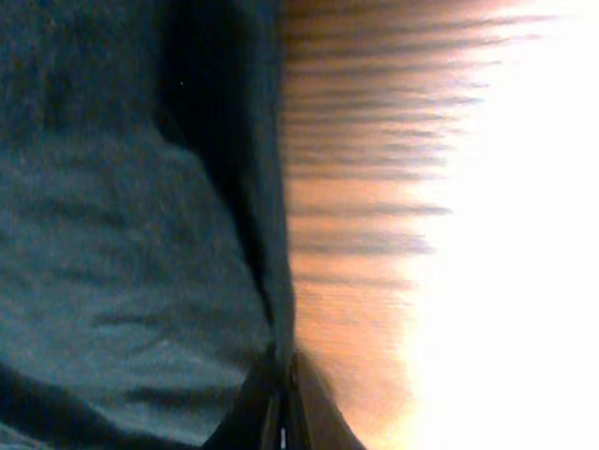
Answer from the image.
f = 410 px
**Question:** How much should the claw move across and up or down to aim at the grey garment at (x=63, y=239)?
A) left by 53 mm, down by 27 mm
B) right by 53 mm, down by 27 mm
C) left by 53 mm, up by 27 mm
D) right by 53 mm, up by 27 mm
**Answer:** C) left by 53 mm, up by 27 mm

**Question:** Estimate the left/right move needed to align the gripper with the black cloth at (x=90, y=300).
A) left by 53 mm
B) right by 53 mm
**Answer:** A) left by 53 mm

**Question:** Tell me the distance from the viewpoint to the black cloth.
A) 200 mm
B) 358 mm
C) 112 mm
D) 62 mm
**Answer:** C) 112 mm

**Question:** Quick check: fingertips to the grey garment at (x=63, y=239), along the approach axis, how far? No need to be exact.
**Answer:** 16 mm

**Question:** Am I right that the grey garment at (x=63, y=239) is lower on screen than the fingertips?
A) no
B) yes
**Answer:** A) no

